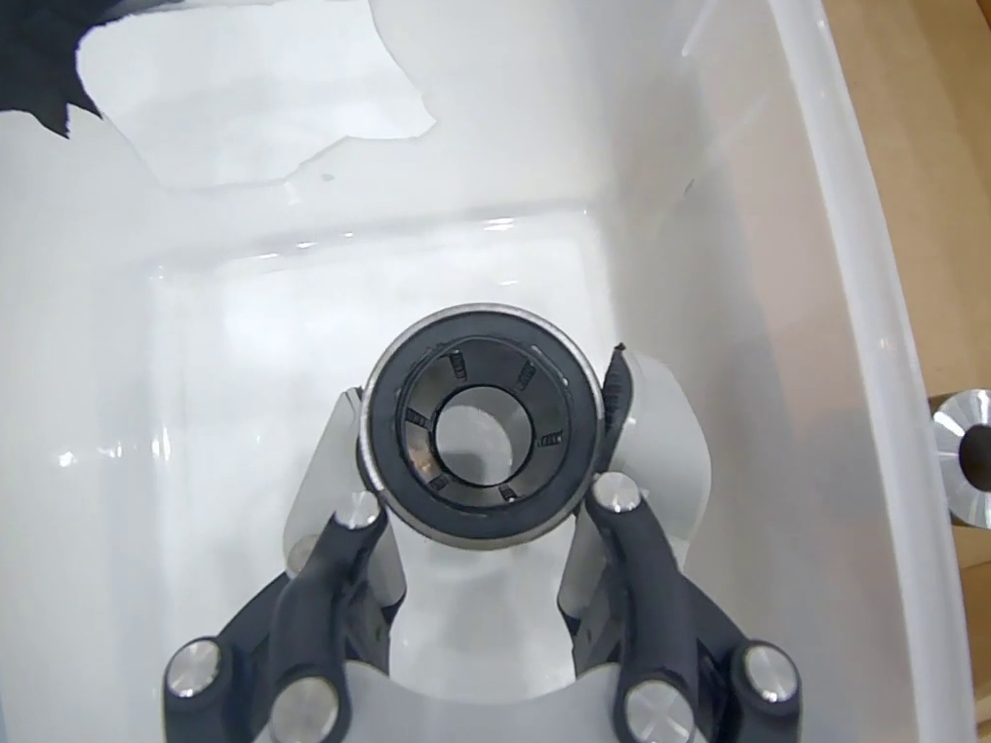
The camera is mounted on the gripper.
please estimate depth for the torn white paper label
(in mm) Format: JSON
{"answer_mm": 107}
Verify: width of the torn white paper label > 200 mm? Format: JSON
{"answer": false}
